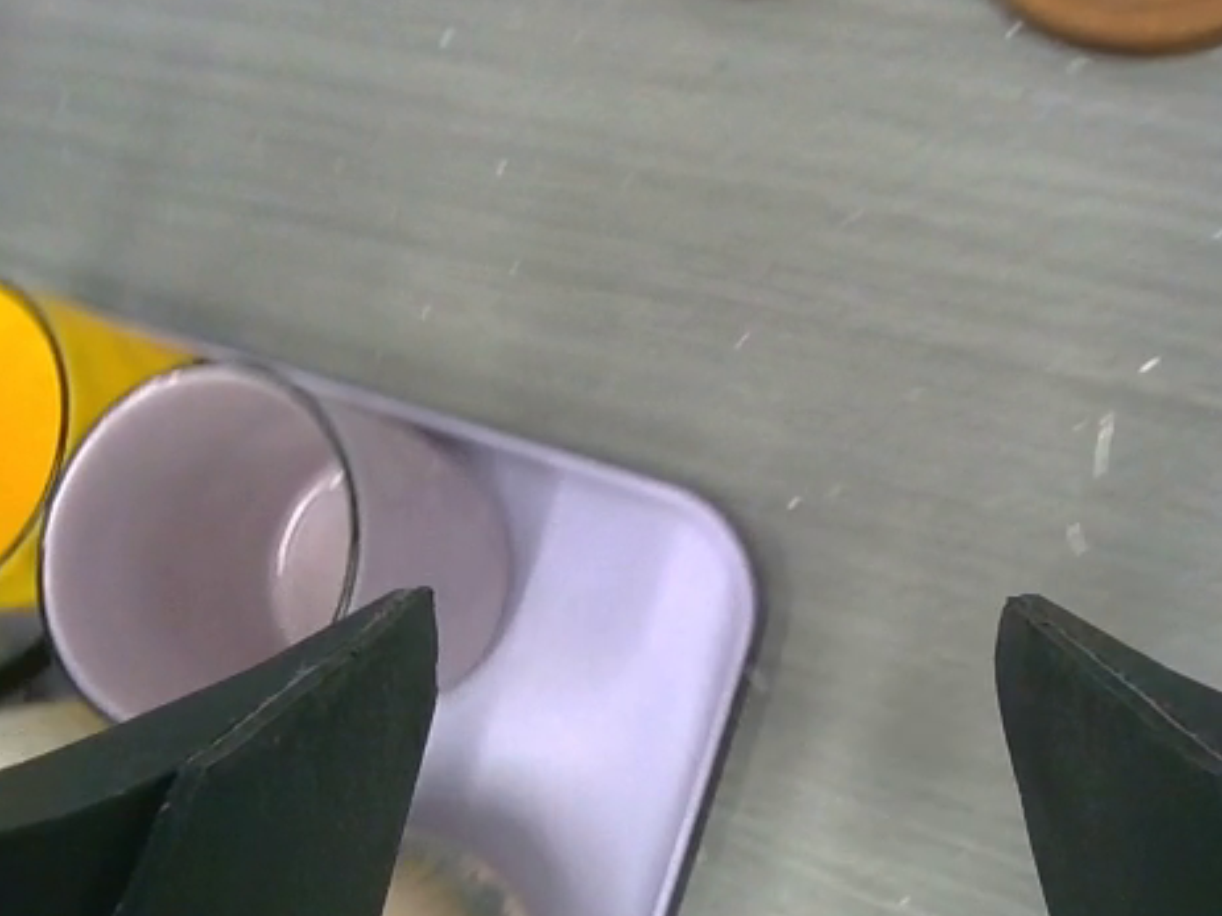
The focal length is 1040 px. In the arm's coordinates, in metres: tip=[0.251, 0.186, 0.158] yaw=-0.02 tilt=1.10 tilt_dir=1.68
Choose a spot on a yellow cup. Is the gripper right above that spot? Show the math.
Yellow cup: pixel (11, 373)
Spot straight below the gripper: (849, 661)
Gap right in the image ~ -0.229 m
Gap up in the image ~ 0.080 m
Image right, in the arm's axes = (cos(yaw), sin(yaw)) = (cos(-0.02), sin(-0.02)) = (1.000, -0.020)
Image up, in the arm's axes = (-sin(yaw), cos(yaw)) = (0.020, 1.000)
Move = gap right * image right + gap up * image up = -0.229 * (1.000, -0.020) + 0.080 * (0.020, 1.000) = (-0.227, 0.085) m
Goal = tip + move = (0.251, 0.186) + (-0.227, 0.085) = (0.024, 0.271) m
Distance to move = sqrt((-0.227)**2 + 0.085**2) = 0.242 m
Lined up (within 0.02 m)? 0.242 >= 0.02, so no
